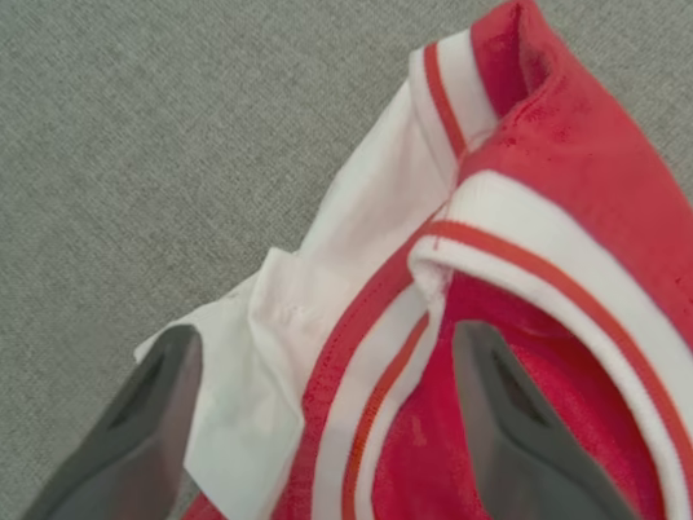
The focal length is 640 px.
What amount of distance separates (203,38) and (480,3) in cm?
8.8

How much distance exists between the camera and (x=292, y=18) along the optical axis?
0.676 feet

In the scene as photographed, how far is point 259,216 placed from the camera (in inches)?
7.54

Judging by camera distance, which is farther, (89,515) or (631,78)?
(631,78)

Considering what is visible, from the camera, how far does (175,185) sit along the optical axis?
0.196 m

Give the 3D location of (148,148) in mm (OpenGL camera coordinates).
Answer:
(-63, 35, -199)

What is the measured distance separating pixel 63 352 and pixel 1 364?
0.022m

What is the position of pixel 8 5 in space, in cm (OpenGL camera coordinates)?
(-11.7, 8.8, -21.4)

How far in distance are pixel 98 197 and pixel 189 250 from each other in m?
0.035

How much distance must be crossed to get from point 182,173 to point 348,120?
54 mm

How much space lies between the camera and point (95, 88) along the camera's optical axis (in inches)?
8.05

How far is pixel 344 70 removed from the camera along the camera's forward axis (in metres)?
0.201

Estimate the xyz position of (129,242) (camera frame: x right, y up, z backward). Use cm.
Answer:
(-6.7, 0.5, -19.3)

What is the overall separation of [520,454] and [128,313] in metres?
0.140

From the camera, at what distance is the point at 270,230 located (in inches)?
7.49

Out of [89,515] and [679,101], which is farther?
[679,101]

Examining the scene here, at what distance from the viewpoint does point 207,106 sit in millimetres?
201

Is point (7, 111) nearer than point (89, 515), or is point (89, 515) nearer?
point (89, 515)

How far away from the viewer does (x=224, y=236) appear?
0.191 meters

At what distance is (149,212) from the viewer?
0.638 ft

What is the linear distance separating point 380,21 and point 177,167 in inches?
3.11
